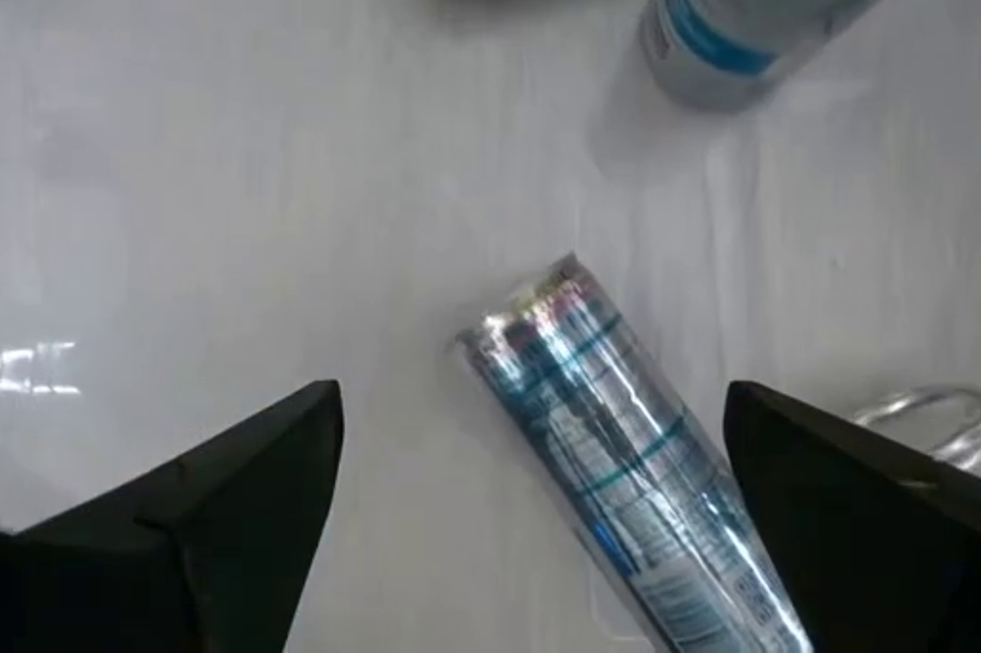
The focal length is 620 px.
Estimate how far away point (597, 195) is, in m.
0.229
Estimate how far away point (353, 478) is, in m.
0.228
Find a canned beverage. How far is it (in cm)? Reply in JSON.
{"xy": [623, 446], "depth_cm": 17.8}
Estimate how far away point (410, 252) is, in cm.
23.1
